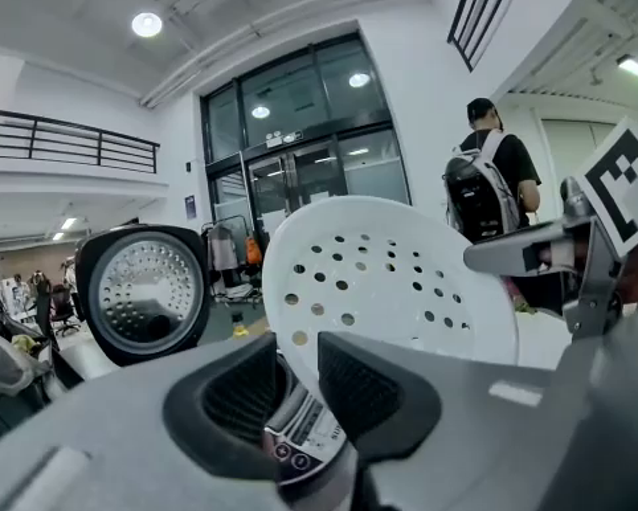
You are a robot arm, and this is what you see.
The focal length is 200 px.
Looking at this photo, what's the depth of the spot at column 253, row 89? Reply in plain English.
The spot at column 253, row 89 appears at a camera distance of 10 ft.
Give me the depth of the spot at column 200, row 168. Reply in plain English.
The range from the camera to the spot at column 200, row 168 is 11 ft.
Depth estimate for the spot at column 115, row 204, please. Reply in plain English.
The range from the camera to the spot at column 115, row 204 is 10 ft.
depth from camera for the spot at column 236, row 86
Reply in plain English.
The z-distance from the camera to the spot at column 236, row 86 is 10 ft.
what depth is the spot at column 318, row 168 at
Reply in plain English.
The spot at column 318, row 168 appears at a camera distance of 10 ft.
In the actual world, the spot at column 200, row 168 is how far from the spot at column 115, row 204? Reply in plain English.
The direct distance between the spot at column 200, row 168 and the spot at column 115, row 204 works out to 7 ft.
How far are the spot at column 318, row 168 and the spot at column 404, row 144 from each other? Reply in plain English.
The distance from the spot at column 318, row 168 to the spot at column 404, row 144 is 4 ft.
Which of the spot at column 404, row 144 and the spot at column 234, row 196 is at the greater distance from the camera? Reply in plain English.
Of the pair the spot at column 404, row 144 and the spot at column 234, row 196, the one farther out is the spot at column 234, row 196.
